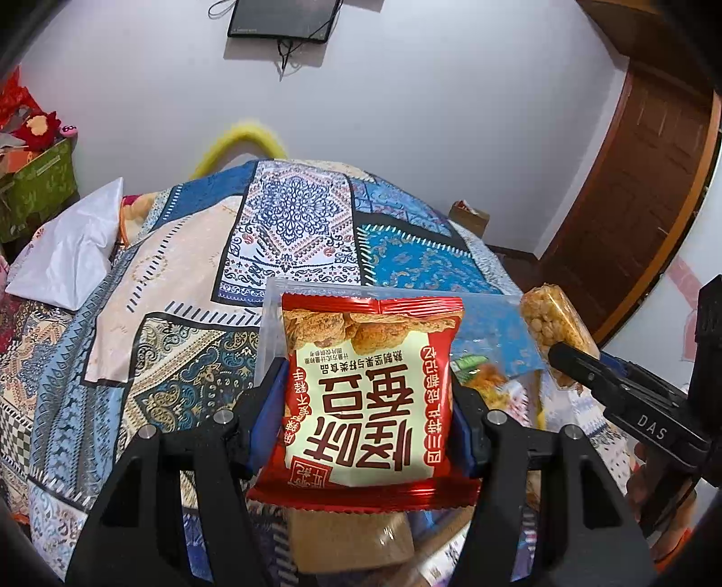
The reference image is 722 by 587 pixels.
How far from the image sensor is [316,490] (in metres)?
0.07

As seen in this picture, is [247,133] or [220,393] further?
[247,133]

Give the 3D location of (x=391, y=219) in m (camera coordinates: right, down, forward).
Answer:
(0.046, -0.112, 0.423)

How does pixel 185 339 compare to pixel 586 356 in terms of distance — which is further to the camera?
pixel 185 339

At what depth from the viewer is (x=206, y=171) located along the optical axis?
1.01 m

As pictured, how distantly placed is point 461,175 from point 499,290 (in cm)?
118.5

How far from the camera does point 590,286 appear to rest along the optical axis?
1.41 m

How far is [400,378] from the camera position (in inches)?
3.44

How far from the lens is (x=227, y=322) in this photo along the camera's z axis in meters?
0.26

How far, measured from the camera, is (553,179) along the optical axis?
1443 mm

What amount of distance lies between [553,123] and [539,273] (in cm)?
114.8

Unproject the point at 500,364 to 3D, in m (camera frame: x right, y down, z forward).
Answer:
(0.163, 0.086, 0.289)

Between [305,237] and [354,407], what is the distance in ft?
0.99

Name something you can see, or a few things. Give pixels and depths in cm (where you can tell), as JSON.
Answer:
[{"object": "clear plastic bin", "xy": [270, 316]}, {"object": "white pillow", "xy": [67, 252]}, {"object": "tan packet", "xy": [352, 537]}, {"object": "biscuit pack", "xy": [553, 323], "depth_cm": 15.2}, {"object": "blue patchwork quilt", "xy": [293, 226], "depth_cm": 36.2}, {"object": "wooden door", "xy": [631, 203]}]

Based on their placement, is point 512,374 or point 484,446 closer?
point 484,446

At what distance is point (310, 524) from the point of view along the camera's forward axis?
12.1 centimetres

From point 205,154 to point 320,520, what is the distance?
130.8 cm

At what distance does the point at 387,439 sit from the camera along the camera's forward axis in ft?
0.26
